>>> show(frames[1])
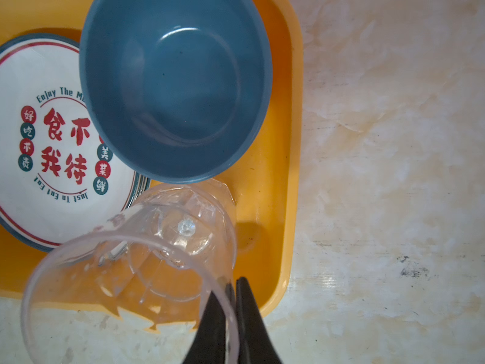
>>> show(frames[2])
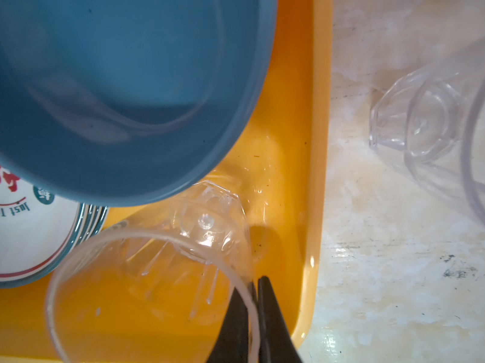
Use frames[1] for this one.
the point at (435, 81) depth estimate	19.8cm.
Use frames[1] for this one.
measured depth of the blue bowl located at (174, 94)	15.2cm.
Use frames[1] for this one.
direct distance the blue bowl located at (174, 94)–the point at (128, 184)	9.5cm.
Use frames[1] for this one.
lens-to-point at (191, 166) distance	13.7cm.
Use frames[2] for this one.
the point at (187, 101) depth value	9.6cm.
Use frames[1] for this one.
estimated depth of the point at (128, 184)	19.0cm.
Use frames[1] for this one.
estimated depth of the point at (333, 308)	24.1cm.
